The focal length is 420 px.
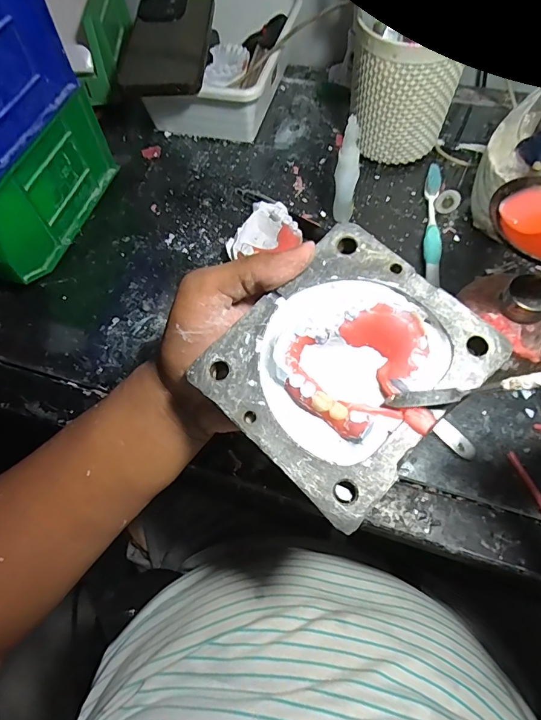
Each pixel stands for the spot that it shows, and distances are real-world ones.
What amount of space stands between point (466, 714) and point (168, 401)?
0.262 metres

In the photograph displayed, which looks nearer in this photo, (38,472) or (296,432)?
(296,432)

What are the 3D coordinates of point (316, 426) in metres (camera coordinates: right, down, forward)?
(0.023, 0.034, 0.212)

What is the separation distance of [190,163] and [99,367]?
23.8 centimetres

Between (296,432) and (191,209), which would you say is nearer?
(296,432)

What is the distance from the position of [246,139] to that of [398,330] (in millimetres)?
327

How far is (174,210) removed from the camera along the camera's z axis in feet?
1.331

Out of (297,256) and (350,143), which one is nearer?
(297,256)

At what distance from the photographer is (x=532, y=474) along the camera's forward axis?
0.910 ft

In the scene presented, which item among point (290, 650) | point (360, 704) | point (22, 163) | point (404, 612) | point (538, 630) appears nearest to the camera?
point (360, 704)

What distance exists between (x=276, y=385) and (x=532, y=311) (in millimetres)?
172

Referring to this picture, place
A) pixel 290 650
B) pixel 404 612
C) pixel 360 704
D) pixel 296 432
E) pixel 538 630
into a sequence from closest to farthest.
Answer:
pixel 296 432, pixel 360 704, pixel 290 650, pixel 404 612, pixel 538 630

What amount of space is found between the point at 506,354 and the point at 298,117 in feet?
1.210

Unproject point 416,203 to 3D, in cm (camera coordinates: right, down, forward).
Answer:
(13.6, -14.6, 39.4)

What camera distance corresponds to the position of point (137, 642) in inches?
12.82

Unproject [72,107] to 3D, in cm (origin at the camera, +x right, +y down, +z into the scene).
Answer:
(-16.8, -21.4, 35.9)

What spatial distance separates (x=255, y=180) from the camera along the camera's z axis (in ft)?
1.383

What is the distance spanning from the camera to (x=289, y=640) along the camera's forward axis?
0.266 m

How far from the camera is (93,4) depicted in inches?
17.06

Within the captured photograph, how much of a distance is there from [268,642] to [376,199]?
0.377 meters

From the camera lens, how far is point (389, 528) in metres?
0.271

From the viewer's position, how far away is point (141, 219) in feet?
1.320

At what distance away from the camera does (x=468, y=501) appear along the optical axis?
276 millimetres
